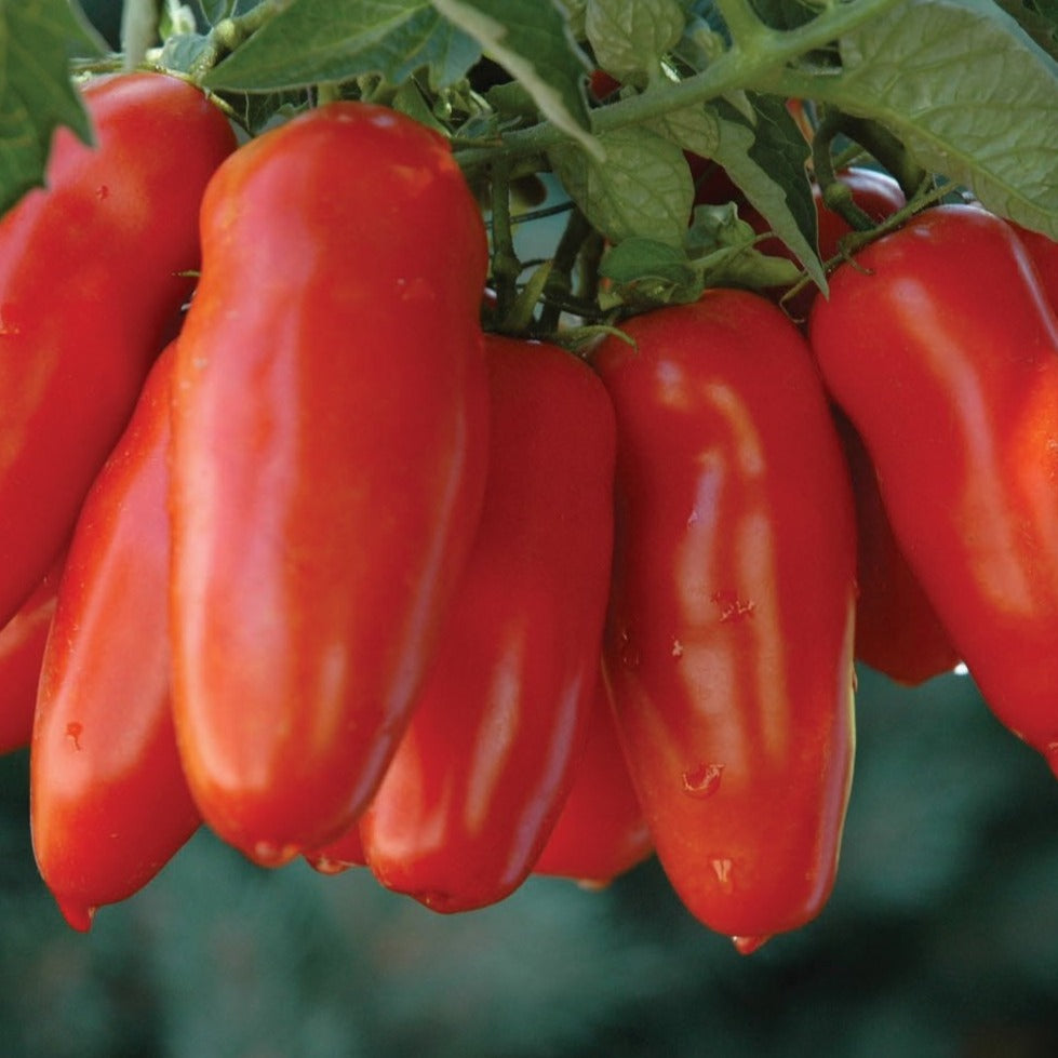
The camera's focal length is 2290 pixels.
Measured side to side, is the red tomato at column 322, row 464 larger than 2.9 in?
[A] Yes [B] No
B
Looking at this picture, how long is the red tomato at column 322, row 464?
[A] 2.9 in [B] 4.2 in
B
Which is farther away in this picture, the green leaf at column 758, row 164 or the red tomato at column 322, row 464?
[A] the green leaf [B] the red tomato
A
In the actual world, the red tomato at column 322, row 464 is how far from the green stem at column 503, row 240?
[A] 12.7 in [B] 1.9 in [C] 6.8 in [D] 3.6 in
D
